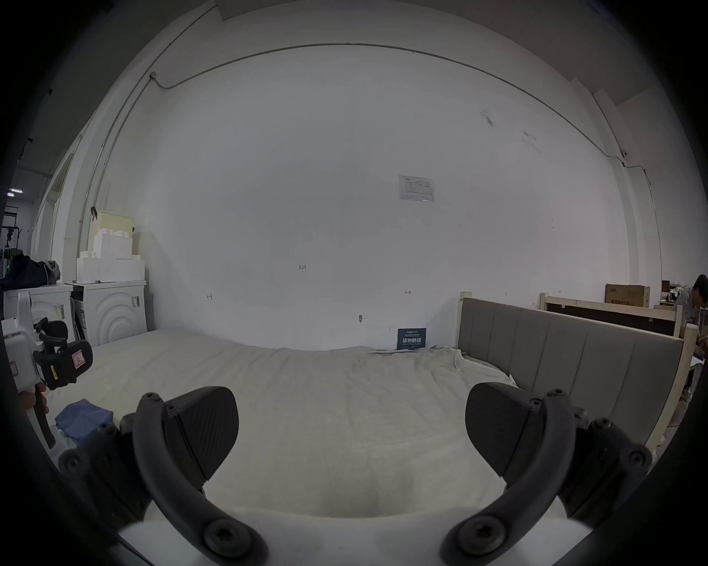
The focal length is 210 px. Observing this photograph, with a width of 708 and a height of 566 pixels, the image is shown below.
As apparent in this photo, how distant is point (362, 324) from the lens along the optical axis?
120.3 centimetres

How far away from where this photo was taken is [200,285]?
1.167m

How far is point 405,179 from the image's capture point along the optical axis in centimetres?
118.8

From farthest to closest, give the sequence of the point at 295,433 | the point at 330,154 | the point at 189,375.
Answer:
the point at 330,154 > the point at 189,375 > the point at 295,433

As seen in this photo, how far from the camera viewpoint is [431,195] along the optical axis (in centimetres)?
119.5

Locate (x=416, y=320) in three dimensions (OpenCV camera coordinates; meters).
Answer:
(0.375, 0.223, 1.213)

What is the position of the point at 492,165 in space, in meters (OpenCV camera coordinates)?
(1.037, -0.893, 1.193)

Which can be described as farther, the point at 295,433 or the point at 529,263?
the point at 529,263

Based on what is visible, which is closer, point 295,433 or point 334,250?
point 295,433

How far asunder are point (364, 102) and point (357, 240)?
1069mm

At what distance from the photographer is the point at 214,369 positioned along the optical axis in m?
0.714

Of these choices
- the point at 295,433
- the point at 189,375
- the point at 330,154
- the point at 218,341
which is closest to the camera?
the point at 295,433

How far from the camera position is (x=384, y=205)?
1.190 m

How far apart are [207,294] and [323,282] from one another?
79.8cm

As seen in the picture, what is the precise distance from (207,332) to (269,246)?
0.738 metres

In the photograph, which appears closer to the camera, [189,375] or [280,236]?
[189,375]

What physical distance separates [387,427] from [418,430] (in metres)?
0.086

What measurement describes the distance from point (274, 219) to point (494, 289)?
149.3 centimetres

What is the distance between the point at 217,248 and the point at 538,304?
2.385 meters

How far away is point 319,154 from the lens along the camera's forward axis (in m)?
1.164

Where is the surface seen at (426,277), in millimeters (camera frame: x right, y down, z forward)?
(431, -36, 1209)

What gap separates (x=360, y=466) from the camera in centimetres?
34.8

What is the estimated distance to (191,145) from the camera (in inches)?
44.18
